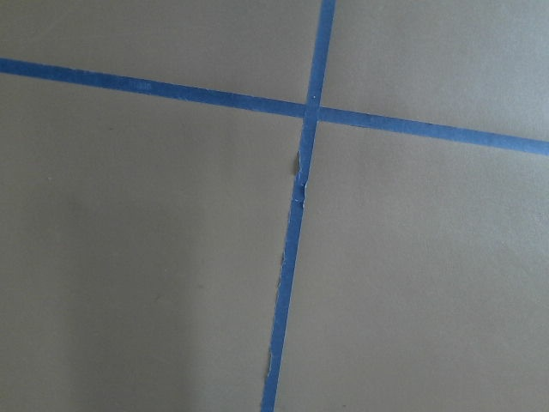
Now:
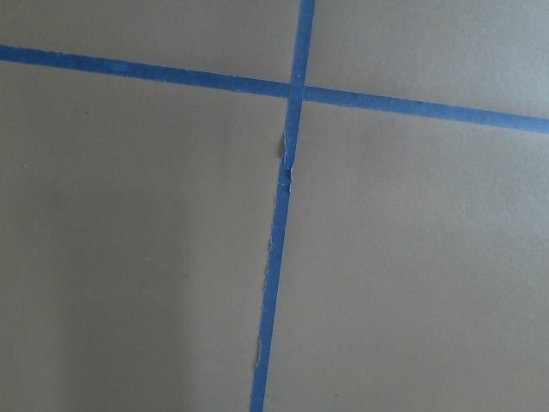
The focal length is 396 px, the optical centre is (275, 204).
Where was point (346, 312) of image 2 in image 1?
[355, 325]
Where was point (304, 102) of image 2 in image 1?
[319, 122]
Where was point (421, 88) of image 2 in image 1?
[431, 111]
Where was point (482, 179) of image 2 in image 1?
[489, 199]
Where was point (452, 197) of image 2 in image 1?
[459, 216]
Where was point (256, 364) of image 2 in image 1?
[266, 374]
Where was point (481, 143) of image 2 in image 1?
[488, 164]
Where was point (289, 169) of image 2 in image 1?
[303, 186]
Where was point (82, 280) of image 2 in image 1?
[101, 289]
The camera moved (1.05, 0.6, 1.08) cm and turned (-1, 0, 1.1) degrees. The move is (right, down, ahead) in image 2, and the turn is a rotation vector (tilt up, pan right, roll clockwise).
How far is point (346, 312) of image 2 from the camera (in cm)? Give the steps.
In image 1: (355, 325)
Lens distortion: small
With the camera's turn undone = (355, 325) rotated by (1, 0, -1.1) degrees = (357, 316)
Disparity in x = 357 − 346 = 11 px
Pixels from centre = 357 − 275 = 82 px
Depth = (focal length × move right − pixels from centre × move ahead) ÷ disparity = (396 × 1.05 − 82 × 1.08) ÷ 11 = (415.8 − 88.56) ÷ 11 = 327.24 ÷ 11 = 29.7 cm
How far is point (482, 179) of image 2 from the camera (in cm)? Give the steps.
In image 1: (489, 199)
Lens distortion: small
With the camera's turn undone = (489, 199) rotated by (1, 0, -1.1) degrees = (489, 188)
Disparity in y = 188 − 179 = 9 px, too small to triangulate
Depth by eye ≈ 29.7 cm
